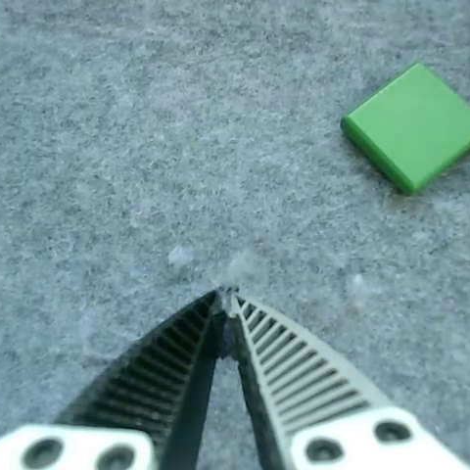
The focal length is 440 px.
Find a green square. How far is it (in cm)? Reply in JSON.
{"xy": [415, 125], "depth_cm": 14.7}
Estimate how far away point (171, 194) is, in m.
0.16
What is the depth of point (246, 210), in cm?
15.5
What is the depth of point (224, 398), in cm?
14.1
